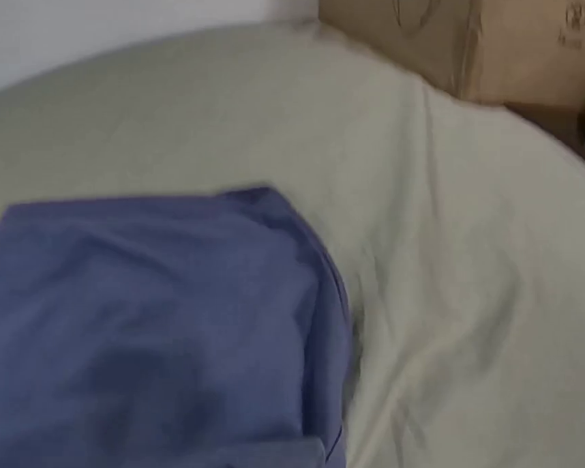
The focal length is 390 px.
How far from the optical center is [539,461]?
12.0 cm

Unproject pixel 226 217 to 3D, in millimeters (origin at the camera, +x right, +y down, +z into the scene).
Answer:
(-38, -10, 223)

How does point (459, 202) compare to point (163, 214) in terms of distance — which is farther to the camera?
point (459, 202)

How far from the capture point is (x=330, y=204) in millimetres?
249

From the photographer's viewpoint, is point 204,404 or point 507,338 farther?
point 507,338

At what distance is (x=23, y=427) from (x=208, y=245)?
0.429 feet

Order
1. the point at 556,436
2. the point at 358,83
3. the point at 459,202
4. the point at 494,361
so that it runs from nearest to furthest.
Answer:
the point at 556,436
the point at 494,361
the point at 459,202
the point at 358,83

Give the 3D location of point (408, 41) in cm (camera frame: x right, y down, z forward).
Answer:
(16.3, -28.4, 51.3)

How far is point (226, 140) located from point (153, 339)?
20.8 cm

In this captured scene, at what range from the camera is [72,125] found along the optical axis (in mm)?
402

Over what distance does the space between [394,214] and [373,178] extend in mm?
43

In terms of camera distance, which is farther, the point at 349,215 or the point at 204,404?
the point at 349,215

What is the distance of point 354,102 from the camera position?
39.2 centimetres

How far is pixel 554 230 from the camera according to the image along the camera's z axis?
0.778 ft

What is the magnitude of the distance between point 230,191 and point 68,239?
10.7 cm

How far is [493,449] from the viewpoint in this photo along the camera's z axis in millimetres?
126

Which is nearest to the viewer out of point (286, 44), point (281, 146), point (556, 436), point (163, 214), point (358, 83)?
point (556, 436)

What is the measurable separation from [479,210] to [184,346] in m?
0.208

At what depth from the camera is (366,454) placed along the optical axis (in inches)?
5.05

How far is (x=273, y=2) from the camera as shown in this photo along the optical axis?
2.737 ft

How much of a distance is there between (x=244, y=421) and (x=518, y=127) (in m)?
0.404

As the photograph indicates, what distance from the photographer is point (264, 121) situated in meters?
0.355

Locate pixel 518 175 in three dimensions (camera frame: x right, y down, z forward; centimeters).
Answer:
(18.5, -5.7, 28.9)
